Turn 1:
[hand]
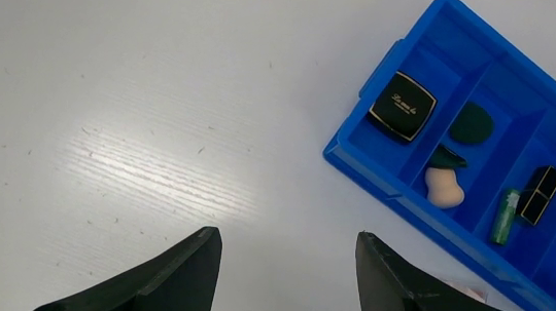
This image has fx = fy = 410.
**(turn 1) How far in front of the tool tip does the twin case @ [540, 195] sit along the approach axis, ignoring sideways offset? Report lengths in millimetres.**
The twin case @ [540, 195]: 215 mm.

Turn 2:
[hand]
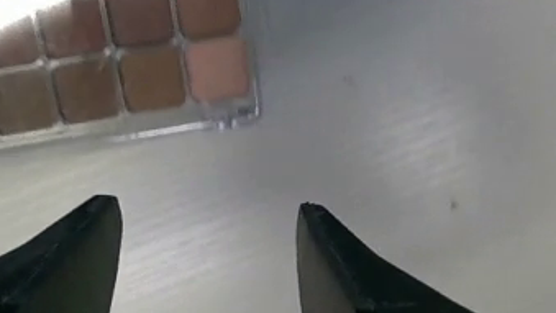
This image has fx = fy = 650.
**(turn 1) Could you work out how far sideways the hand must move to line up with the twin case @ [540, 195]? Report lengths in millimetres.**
It comes to 282 mm right.

